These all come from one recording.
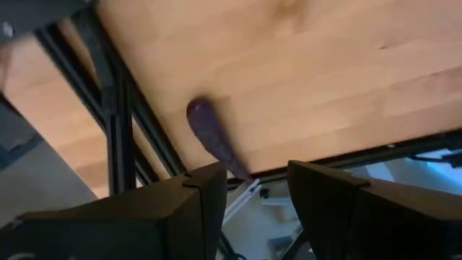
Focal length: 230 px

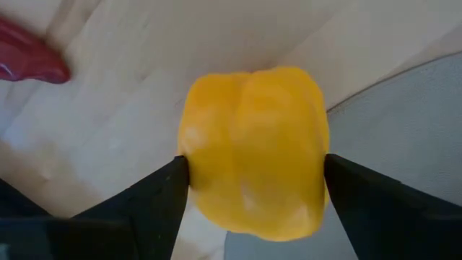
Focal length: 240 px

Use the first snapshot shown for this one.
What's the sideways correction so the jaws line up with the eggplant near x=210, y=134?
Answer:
42 mm left
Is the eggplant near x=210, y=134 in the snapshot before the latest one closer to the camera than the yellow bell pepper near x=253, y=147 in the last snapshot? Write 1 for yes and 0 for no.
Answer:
0
